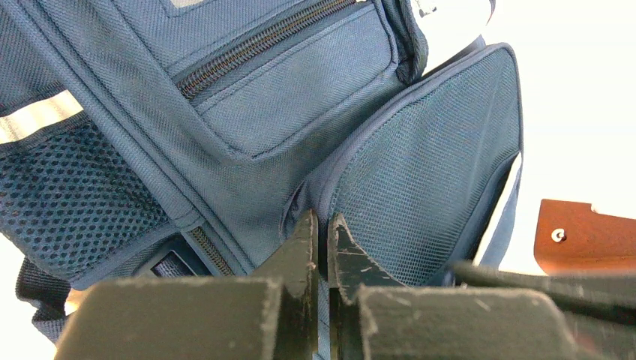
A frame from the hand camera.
Question: camera to the point at (348, 83) distance pls
Answer: About 15.5 centimetres

Question: camera to the point at (117, 157) distance pls
Answer: About 15.0 centimetres

Question: camera to the point at (73, 278) distance pls
Answer: About 14.0 centimetres

Question: camera to the point at (100, 43) distance pls
Answer: About 10.6 centimetres

Question: camera to the point at (405, 28) distance pls
Answer: About 17.1 centimetres

Question: camera to the point at (111, 28) distance pls
Answer: About 10.5 centimetres

